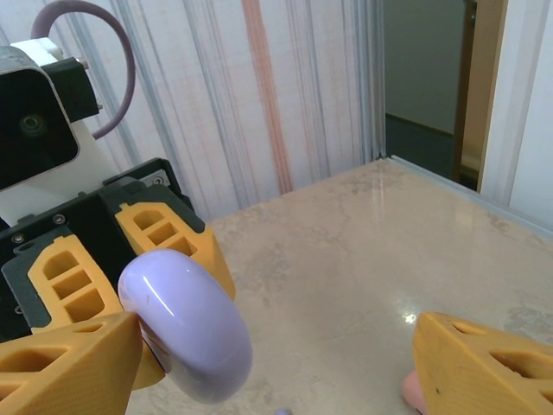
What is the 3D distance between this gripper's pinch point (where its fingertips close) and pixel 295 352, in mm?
352

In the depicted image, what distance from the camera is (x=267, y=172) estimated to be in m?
0.80

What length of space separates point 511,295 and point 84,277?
0.48 metres

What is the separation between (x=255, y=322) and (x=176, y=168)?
0.38m

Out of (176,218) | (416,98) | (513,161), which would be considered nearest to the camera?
(176,218)

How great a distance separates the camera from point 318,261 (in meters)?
0.55

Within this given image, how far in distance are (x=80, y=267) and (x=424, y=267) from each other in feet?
1.55

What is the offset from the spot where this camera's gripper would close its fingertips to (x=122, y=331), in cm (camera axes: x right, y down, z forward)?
(-3.9, -0.2, -0.9)

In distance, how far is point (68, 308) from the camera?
0.11 metres

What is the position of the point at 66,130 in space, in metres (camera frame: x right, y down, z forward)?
(-0.082, -0.030, 0.133)

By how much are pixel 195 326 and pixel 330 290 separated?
425mm

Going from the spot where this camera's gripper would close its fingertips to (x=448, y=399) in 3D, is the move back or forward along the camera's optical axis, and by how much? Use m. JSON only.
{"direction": "back", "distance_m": 0.017}

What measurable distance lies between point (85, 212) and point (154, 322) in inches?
3.55

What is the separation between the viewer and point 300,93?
74.4 cm

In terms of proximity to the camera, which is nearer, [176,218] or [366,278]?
[176,218]

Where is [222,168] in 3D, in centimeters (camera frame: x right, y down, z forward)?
(-11.4, -8.2, 74.9)

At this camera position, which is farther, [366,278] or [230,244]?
[230,244]

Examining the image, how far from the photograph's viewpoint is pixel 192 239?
131mm

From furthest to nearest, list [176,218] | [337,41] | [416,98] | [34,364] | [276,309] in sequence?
[416,98] > [337,41] > [276,309] > [176,218] > [34,364]

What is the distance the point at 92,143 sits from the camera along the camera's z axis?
0.16 m

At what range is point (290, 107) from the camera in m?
0.75

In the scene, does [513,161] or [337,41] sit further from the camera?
[337,41]

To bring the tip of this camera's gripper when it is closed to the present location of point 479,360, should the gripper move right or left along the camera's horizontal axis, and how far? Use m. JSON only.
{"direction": "right", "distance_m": 0.040}

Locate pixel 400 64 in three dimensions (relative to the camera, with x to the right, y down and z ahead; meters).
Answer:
(1.080, -1.207, 2.899)

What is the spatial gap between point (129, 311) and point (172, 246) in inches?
1.64

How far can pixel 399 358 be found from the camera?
0.38 m

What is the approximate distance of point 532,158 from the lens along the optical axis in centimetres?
58.3
